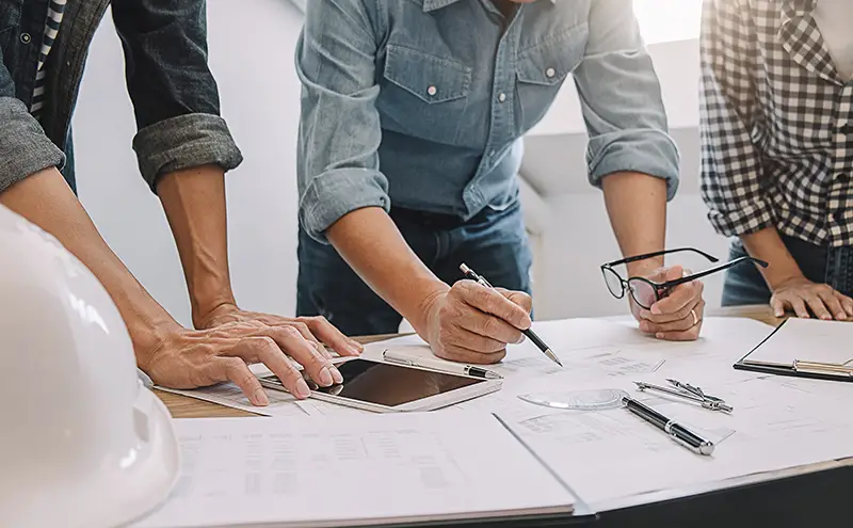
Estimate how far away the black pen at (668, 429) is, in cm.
58.0
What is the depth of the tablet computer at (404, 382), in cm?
71.4
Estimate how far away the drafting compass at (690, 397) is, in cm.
69.0
